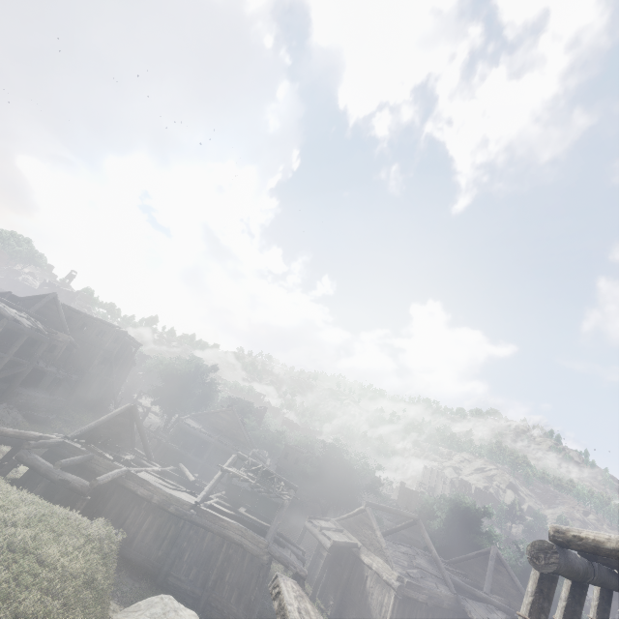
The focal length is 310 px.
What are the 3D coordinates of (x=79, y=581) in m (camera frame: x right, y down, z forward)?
(-6.14, 7.28, 8.27)

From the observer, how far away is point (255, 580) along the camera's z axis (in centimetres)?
1587

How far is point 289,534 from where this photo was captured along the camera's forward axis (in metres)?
35.9

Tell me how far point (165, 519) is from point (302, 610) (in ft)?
61.7

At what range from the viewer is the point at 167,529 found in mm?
16766

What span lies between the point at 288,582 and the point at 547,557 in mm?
6648

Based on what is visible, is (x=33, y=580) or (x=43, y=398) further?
(x=43, y=398)

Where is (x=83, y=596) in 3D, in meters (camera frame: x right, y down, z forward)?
(-6.11, 7.76, 8.38)

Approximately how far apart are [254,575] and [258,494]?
25.4 feet

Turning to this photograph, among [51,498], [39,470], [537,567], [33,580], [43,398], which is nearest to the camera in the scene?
[537,567]

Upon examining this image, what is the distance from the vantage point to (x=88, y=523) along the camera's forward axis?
10.7m

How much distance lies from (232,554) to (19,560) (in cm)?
1143

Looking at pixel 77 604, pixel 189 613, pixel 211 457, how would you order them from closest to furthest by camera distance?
1. pixel 77 604
2. pixel 189 613
3. pixel 211 457

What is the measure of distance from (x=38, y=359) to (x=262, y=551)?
27.3 metres

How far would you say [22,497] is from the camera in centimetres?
1001

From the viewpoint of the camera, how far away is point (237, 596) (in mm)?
15555

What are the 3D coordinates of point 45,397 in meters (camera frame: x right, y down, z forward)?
(-24.02, 7.98, 28.20)

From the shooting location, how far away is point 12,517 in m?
8.75

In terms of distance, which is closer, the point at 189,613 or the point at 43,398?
the point at 189,613

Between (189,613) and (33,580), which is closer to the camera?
(33,580)

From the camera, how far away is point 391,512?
2455 cm

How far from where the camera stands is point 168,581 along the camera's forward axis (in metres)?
15.7

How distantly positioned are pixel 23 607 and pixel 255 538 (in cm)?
1184
